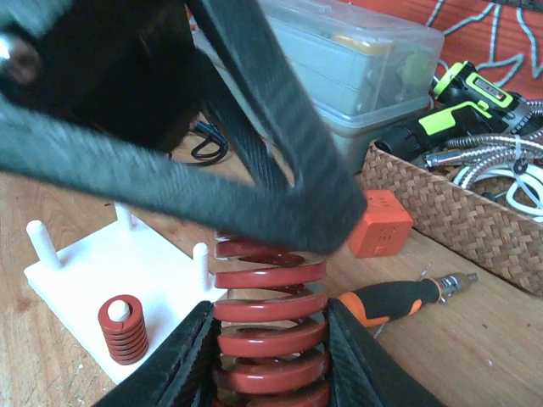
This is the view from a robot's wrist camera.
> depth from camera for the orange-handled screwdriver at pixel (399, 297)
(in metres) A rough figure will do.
Depth: 0.32 m.
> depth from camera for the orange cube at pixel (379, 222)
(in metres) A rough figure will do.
Depth: 0.36 m.
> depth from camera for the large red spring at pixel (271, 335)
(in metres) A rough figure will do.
Depth: 0.08 m.
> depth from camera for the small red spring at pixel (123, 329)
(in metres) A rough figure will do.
Depth: 0.23 m.
